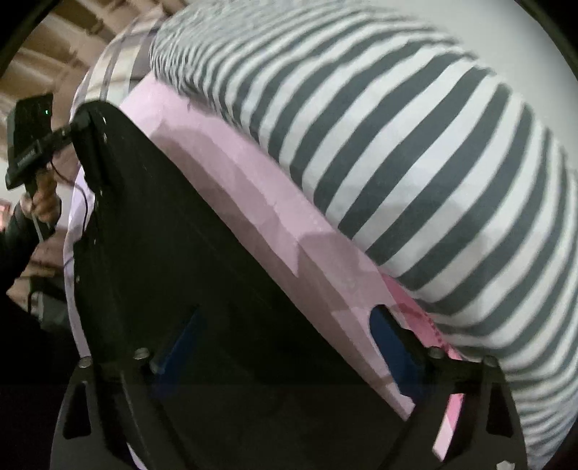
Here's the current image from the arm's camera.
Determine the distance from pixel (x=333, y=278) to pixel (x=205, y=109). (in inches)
Estimated: 8.4 in.
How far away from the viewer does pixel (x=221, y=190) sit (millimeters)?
166 mm.
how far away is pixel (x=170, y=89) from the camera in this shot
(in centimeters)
24.7 cm, roughly.
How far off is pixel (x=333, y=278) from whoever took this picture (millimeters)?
Close to 126 mm.
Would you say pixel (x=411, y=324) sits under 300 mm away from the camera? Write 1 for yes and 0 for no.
1
